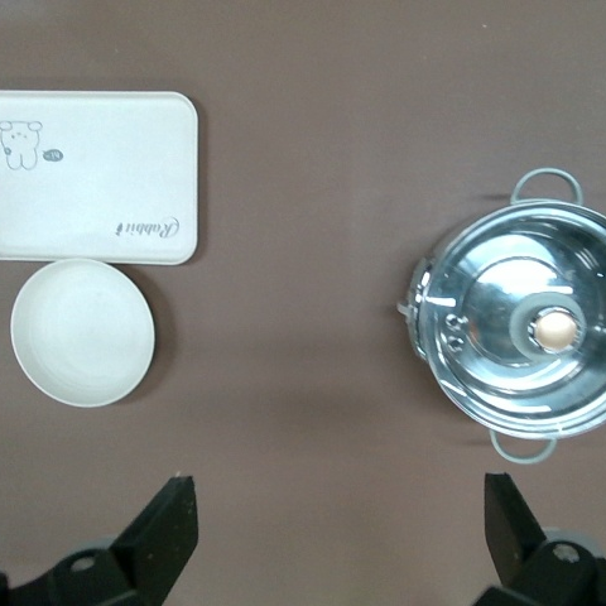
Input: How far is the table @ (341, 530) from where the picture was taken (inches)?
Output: 26.0 inches
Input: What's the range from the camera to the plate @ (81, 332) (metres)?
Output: 0.664 metres
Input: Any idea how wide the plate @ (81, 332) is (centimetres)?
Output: 19.5 centimetres
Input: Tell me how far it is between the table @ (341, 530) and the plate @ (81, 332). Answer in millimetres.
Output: 446 millimetres
